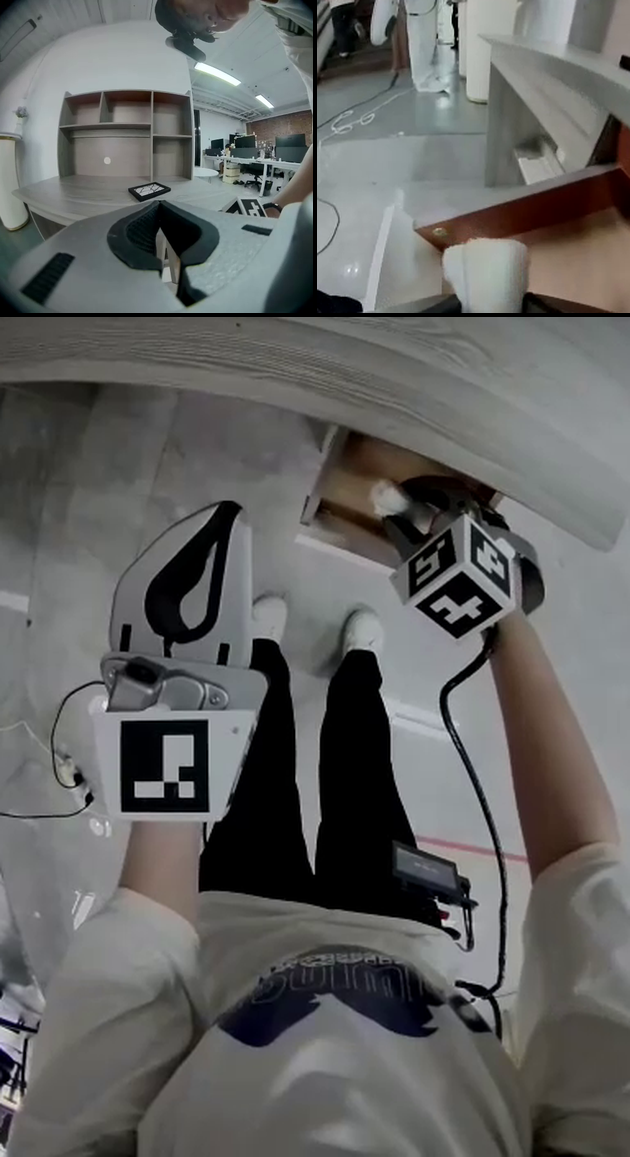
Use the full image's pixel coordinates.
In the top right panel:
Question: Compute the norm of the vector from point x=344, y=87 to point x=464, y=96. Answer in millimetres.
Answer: Around 1225 mm.

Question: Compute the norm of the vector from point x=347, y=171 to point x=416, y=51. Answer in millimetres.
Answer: Around 954 mm.

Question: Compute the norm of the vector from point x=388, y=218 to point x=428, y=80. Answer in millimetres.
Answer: Around 1440 mm.

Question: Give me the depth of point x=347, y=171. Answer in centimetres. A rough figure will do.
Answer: Roughly 90 cm.

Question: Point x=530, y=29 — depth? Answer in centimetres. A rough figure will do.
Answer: About 130 cm from the camera.

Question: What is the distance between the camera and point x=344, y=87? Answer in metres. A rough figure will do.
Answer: Approximately 1.64 m.

